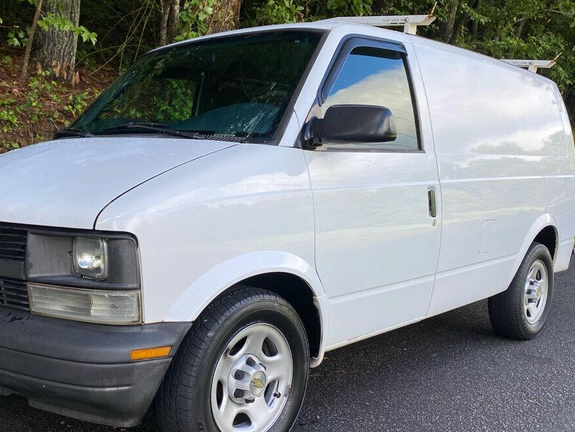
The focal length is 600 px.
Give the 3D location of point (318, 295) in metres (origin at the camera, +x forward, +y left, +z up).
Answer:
(2.96, -0.15, -0.39)

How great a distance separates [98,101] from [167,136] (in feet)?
3.42

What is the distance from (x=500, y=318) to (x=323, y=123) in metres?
2.76

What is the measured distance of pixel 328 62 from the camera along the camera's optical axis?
3129 millimetres

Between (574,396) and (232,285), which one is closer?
(232,285)

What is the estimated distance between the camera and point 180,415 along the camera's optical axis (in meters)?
2.41

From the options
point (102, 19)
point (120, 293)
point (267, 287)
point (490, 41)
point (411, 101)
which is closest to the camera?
point (120, 293)

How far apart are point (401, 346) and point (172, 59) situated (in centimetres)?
267

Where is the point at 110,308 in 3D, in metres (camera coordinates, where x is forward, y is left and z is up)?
(2.24, 0.68, -0.35)

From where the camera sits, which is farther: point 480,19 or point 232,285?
point 480,19

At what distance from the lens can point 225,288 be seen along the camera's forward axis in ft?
8.30

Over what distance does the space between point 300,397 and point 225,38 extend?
2.13m

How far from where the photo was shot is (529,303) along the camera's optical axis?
5.03 meters

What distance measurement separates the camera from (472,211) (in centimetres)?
397

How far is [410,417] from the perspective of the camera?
11.2 ft

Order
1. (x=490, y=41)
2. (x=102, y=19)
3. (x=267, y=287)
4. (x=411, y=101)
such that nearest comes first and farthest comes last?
1. (x=267, y=287)
2. (x=411, y=101)
3. (x=102, y=19)
4. (x=490, y=41)

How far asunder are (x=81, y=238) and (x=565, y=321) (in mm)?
4753

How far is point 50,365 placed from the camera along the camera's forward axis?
7.26 feet

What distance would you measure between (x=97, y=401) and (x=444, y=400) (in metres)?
2.26

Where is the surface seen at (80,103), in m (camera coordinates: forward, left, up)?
(6.45, 2.26, 1.23)

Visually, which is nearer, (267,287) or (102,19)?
(267,287)

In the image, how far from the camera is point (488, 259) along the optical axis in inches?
167

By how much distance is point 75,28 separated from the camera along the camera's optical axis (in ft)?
19.0
